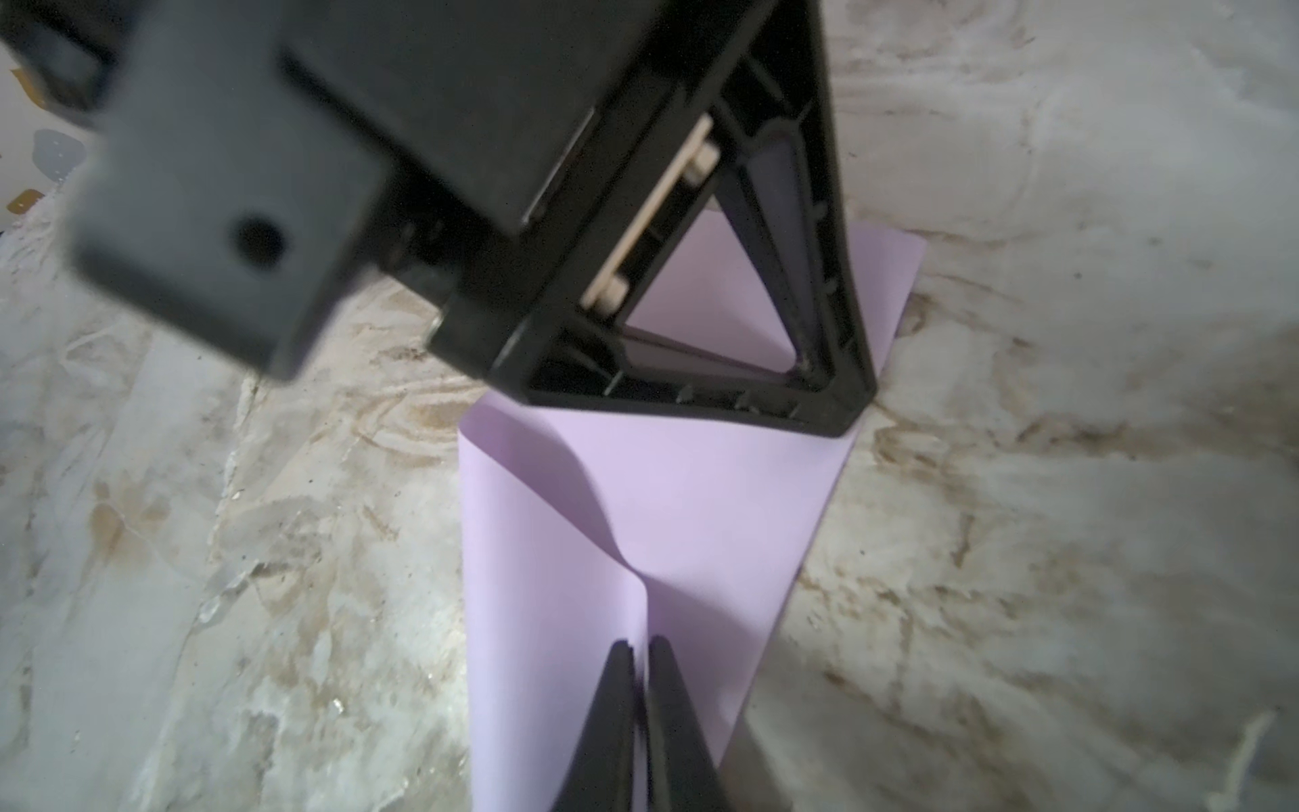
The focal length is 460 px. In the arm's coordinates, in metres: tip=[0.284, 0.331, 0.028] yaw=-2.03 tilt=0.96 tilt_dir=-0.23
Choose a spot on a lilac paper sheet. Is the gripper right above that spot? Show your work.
Lilac paper sheet: pixel (643, 526)
Going straight down, the gripper lands at: (651, 660)
Gap right in the picture ≈ 0.000 m
Gap up in the picture ≈ 0.028 m
Picture right, in the arm's axes = (cos(yaw), sin(yaw)) = (cos(-2.03), sin(-2.03)) = (-0.443, -0.896)
Picture up, in the arm's axes = (-sin(yaw), cos(yaw)) = (0.896, -0.443)
Move = gap right × picture right + gap up × picture up = 0.000 × (-0.443, -0.896) + 0.028 × (0.896, -0.443) = (0.025, -0.012) m
New position = tip + move = (0.284, 0.331) + (0.025, -0.012) = (0.309, 0.319) m
Length of the move = √(0.025² + (-0.012)²) = 0.028 m
Lined up (within 0.02 m)? 0.028 ≥ 0.02, so no
